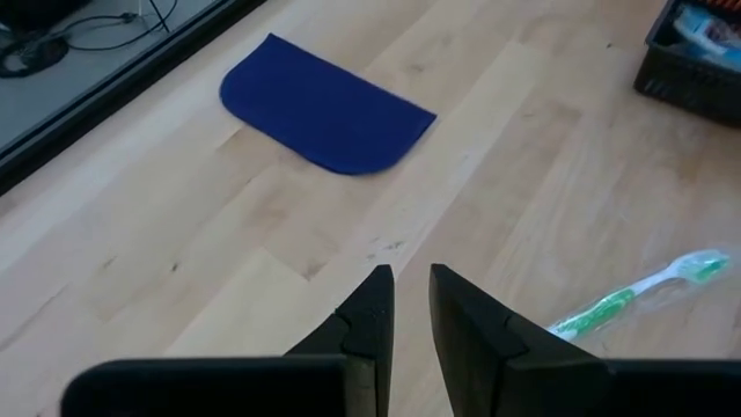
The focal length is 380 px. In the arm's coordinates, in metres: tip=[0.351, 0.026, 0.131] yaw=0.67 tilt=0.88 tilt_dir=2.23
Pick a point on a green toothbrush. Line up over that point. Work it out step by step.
Green toothbrush: pixel (698, 266)
Where the gripper would land: (389, 357)
Gap right in the image: about 0.209 m
Gap up in the image: about 0.054 m
Image right, in the arm's axes = (cos(yaw), sin(yaw)) = (cos(0.67), sin(0.67)) = (0.784, 0.621)
Image up, in the arm's axes = (-sin(yaw), cos(yaw)) = (-0.621, 0.784)
Move = gap right * image right + gap up * image up = 0.209 * (0.784, 0.621) + 0.054 * (-0.621, 0.784) = (0.130, 0.172) m
Target = tip + move = (0.351, 0.026) + (0.130, 0.172) = (0.481, 0.198) m
Length of the move = sqrt(0.130^2 + 0.172^2) = 0.216 m
Lined up to begin with (within 0.02 m)? 0.216 >= 0.02, so no
